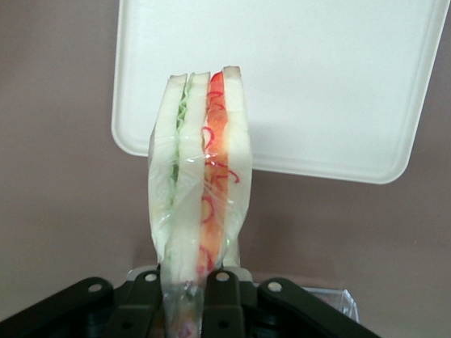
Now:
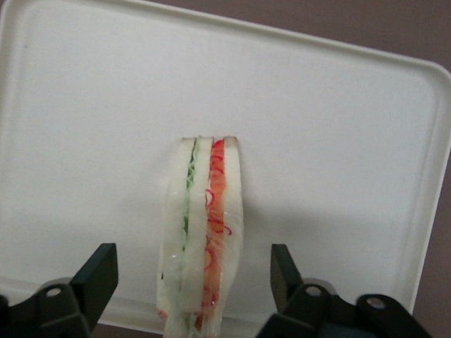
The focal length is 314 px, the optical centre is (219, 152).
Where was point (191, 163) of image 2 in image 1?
moved
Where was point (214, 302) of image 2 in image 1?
moved
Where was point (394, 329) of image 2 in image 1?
on the gripper
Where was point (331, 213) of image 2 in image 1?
[357, 80]
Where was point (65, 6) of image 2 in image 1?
out of view
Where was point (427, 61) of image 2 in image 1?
out of view
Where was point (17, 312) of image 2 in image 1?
on the gripper
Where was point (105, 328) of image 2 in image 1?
hidden
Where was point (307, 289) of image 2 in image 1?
on the gripper
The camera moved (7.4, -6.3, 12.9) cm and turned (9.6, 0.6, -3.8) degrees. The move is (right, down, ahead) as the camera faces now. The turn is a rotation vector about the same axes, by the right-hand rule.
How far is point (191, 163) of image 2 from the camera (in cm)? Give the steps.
In image 1: it moved, so can't triangulate
Depth ~ 23.3 cm
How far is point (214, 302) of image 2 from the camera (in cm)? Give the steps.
In image 1: it moved, so can't triangulate
Depth ~ 18.2 cm
